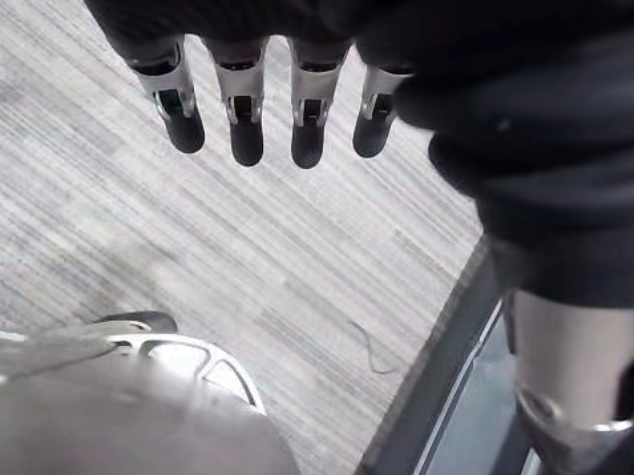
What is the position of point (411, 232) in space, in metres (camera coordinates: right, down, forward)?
(0.157, -0.008, 0.686)

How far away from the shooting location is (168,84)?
0.442 ft

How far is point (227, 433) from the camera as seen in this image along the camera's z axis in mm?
162

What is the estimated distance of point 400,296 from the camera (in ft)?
2.172

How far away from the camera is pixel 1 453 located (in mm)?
103

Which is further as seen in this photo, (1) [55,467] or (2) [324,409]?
(2) [324,409]

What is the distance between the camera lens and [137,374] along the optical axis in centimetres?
18.5

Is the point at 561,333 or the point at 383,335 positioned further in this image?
the point at 383,335

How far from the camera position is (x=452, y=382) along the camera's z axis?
54.3cm

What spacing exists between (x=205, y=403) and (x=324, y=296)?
1.464 ft

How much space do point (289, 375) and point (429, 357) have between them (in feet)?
0.778

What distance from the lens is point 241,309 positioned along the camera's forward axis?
22.53 inches

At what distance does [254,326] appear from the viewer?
22.62 inches

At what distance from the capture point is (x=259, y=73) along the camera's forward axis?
14.6 centimetres

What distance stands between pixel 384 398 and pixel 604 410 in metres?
0.591

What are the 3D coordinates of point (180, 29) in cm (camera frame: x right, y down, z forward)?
(-3.2, -4.9, 9.5)

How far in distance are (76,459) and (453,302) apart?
0.659m

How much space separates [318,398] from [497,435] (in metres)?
0.244

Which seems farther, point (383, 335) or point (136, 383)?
point (383, 335)

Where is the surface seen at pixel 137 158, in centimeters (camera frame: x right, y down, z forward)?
(-25.2, -11.0, 55.4)

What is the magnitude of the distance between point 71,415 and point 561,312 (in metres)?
0.146

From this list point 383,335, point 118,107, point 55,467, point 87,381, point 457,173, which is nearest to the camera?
point 457,173

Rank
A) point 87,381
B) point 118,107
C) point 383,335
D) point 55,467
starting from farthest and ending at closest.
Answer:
point 383,335 → point 118,107 → point 87,381 → point 55,467
